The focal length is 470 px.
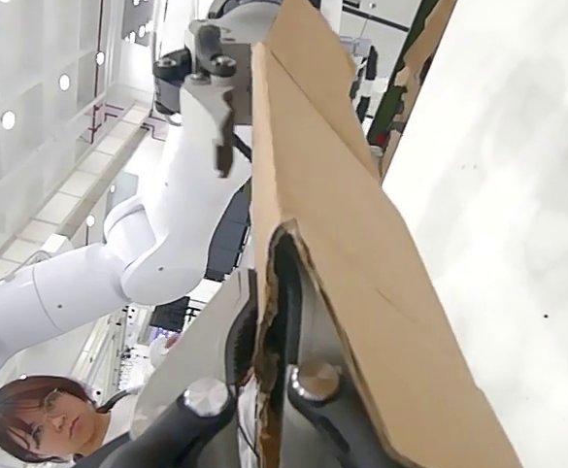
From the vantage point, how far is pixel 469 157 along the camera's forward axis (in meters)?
0.452

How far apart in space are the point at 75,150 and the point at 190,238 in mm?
7104

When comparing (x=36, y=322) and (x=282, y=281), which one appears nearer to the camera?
(x=282, y=281)

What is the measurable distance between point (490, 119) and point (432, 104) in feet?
0.483

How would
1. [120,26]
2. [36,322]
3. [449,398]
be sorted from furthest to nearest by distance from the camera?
[120,26], [36,322], [449,398]

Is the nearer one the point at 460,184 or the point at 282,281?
the point at 282,281

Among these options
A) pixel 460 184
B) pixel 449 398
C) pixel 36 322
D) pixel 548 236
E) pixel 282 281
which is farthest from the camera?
pixel 36 322

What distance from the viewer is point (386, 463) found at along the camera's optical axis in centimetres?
7.0

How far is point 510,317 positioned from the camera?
0.336m

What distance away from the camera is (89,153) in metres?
6.824

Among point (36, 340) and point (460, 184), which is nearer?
point (460, 184)

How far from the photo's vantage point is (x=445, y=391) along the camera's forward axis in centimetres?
8.2

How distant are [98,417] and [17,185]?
19.198ft

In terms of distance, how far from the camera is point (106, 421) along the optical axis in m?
1.024

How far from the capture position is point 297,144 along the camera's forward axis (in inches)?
4.26

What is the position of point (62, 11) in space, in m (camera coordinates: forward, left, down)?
(6.031, 2.929, -2.899)

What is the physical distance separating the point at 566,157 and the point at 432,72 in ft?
0.997

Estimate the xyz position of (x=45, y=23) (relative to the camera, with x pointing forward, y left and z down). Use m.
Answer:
(5.783, 3.036, -2.631)

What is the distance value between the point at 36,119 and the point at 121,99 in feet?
4.630

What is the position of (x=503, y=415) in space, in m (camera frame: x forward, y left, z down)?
(0.316, -0.153, 0.128)

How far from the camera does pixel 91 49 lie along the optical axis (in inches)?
268.70

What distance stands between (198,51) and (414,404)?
0.566 feet

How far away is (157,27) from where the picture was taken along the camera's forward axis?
670.5cm
